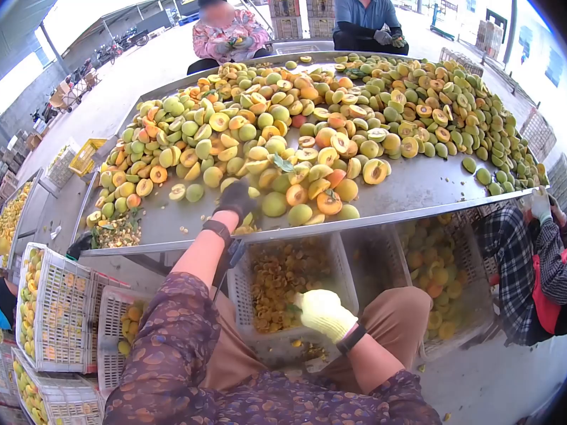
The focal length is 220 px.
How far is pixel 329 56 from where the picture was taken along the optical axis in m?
1.068

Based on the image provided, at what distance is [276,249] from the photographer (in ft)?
3.012

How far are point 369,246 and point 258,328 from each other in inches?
22.41

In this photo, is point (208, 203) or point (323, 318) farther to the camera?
point (208, 203)

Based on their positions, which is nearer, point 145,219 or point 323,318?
point 323,318

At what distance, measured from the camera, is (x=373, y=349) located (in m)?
0.317

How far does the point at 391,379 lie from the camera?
27.3 cm

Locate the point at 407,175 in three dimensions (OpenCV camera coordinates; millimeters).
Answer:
(392, -118, 607)

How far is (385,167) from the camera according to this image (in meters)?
0.566

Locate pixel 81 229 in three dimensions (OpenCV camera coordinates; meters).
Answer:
(-0.848, 0.063, 0.628)

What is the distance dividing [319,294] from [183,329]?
0.273 metres

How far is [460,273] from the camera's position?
1.966 feet

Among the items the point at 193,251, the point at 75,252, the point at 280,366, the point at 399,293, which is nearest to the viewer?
the point at 193,251

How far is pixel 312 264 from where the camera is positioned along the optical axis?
830mm

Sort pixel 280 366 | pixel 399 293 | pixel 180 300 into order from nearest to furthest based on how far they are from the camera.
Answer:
pixel 180 300 < pixel 399 293 < pixel 280 366

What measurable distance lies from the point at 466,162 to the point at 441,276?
0.439 metres

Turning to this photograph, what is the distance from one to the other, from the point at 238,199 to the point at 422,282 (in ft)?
2.209

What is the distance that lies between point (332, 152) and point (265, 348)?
75.3cm

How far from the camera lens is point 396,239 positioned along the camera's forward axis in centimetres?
63.0

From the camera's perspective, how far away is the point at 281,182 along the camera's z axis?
549 mm

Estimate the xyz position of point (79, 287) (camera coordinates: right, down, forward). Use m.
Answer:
(-0.859, 0.312, 0.575)

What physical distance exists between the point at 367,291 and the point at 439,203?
1.468 feet
